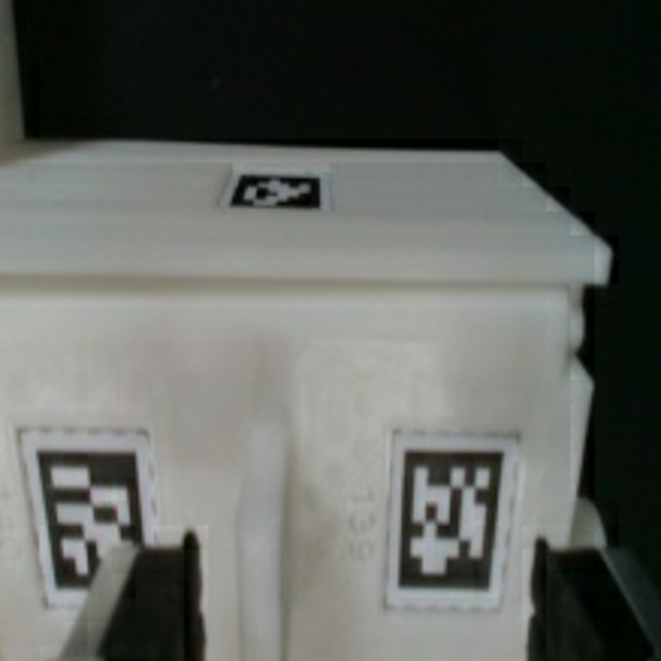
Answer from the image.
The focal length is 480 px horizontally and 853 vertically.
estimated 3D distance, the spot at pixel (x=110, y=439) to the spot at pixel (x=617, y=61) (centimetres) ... 14.4
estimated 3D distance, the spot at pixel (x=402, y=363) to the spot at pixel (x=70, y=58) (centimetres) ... 10.4
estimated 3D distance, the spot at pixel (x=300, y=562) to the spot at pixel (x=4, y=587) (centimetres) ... 6.4
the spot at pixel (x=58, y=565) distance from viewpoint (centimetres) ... 10.2
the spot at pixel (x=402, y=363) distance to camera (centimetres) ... 9.3
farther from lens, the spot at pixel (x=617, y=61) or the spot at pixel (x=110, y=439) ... spot at pixel (x=617, y=61)
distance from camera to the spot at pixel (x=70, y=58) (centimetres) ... 13.1
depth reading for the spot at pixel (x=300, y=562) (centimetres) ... 10.2
